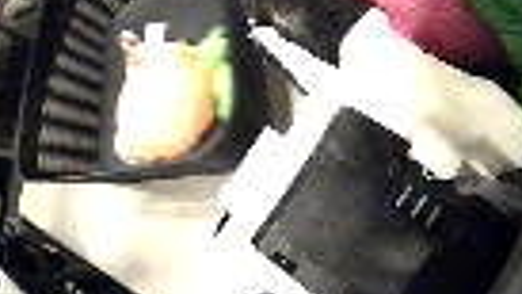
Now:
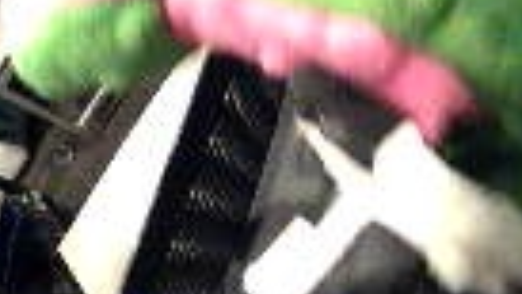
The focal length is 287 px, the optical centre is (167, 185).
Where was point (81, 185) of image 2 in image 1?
hidden
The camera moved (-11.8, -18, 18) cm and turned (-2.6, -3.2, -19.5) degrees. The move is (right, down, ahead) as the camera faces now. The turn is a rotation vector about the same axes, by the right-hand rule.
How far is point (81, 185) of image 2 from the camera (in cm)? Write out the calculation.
Same point in image 1: hidden, so can't triangulate
Depth by eye ≈ 148.2 cm
